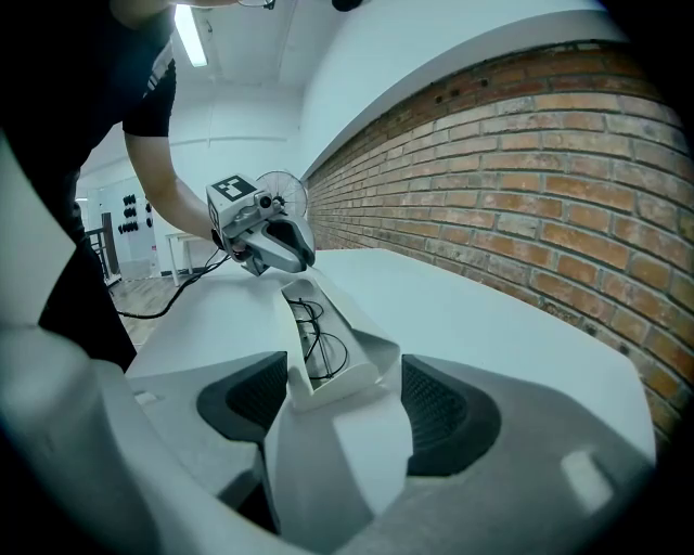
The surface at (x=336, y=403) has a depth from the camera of 0.108 m.
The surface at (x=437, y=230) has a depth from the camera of 0.541 m.
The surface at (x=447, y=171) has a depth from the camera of 0.458 m.
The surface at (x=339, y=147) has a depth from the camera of 1.163 m.
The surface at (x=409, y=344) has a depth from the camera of 0.170 m.
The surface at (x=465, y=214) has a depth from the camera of 0.431 m.
